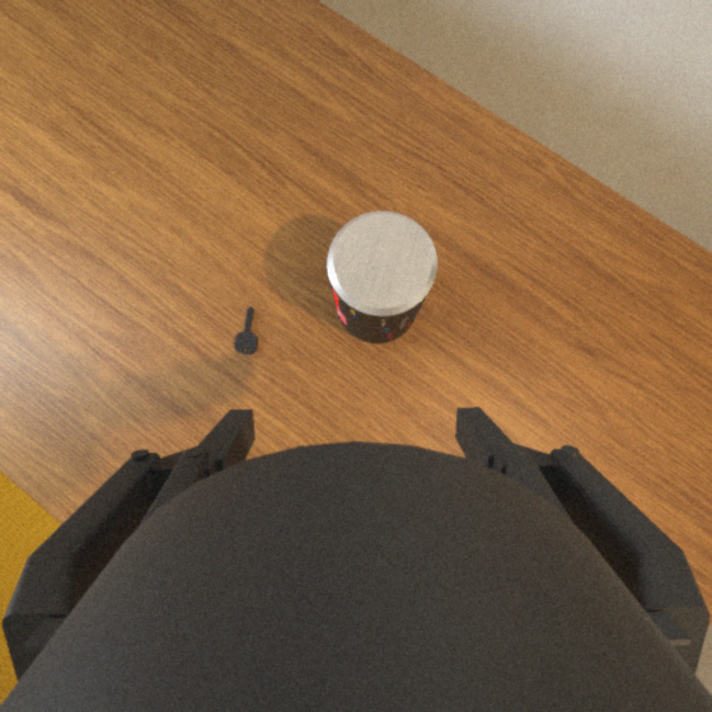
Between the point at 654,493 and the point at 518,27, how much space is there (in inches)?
26.11

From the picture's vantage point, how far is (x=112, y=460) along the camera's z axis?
14.65 inches

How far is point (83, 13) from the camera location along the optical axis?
44.3cm

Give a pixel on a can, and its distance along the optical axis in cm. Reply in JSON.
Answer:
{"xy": [380, 275], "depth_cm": 28.0}

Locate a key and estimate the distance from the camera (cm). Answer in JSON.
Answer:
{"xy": [247, 336], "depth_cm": 38.4}

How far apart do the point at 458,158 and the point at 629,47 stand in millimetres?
370

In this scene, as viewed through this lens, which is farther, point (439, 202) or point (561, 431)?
point (439, 202)

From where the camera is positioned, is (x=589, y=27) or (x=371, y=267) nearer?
(x=371, y=267)

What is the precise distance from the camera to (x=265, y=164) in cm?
41.3

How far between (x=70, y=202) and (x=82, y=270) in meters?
0.070

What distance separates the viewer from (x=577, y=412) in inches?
14.68

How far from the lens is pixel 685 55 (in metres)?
0.528

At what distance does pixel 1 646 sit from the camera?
1047 millimetres

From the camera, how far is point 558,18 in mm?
585

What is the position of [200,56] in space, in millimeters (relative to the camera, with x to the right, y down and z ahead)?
(-159, -306, 433)

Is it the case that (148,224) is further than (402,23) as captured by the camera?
No

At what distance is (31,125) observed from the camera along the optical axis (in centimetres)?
42.4

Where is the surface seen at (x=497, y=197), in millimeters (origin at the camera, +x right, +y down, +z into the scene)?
(135, -151, 405)

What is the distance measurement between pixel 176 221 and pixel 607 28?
0.606m
